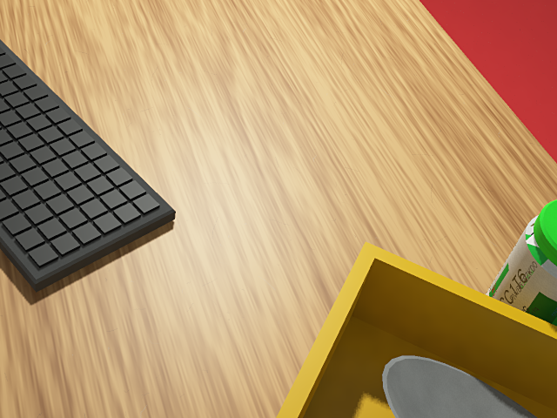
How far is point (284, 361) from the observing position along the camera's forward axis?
543 millimetres

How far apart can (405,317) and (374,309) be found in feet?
0.079

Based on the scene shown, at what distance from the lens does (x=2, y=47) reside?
2.367ft

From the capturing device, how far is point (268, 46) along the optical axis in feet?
2.702

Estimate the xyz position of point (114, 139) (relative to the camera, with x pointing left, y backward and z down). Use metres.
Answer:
(0.152, -0.677, -0.064)

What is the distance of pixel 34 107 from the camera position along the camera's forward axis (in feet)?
2.180

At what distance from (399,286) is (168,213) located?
0.201 m

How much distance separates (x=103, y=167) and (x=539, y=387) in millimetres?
390

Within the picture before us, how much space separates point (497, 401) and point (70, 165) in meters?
0.387

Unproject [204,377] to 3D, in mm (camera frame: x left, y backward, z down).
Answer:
(53, -523, 120)

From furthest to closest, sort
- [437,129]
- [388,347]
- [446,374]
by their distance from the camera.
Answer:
[437,129] > [388,347] > [446,374]

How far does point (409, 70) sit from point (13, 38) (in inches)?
17.00

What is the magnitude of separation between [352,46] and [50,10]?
34.2 centimetres

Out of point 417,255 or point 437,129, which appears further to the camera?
point 437,129

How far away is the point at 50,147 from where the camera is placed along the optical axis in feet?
2.089

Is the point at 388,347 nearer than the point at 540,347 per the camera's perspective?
No

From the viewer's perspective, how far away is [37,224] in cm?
57.5

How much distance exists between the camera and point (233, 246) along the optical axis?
61.3cm

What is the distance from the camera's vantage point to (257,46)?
0.820 m

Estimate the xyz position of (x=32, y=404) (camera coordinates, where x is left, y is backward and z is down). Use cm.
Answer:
(16.4, -48.8, 13.0)

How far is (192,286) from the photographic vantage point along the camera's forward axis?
577 mm

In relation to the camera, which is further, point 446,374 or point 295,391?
point 446,374

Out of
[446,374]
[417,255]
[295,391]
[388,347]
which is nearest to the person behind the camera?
[295,391]
